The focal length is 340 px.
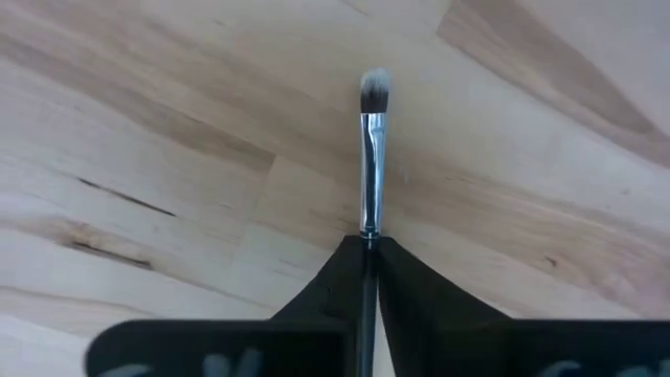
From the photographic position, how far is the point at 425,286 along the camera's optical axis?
0.072 m

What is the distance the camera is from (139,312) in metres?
0.092

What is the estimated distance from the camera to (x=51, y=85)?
0.230 ft

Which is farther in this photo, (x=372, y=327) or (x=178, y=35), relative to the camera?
(x=372, y=327)

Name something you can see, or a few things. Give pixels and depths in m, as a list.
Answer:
- ferrule [369,233]: 0.088 m

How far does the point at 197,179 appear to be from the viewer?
0.262ft

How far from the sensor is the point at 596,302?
10.2cm

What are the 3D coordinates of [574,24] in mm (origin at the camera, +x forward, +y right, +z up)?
(72, 51, 36)

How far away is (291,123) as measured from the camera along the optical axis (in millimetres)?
76

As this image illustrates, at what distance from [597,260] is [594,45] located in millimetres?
59

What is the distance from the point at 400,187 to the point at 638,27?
2.43 inches

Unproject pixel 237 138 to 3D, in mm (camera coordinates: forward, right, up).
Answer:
(77, -22, 12)

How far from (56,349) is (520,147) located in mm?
137

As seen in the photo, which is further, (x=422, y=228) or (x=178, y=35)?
(x=422, y=228)

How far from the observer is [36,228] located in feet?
0.268

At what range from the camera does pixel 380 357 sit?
0.107m

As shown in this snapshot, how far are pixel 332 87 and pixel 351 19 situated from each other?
14 millimetres
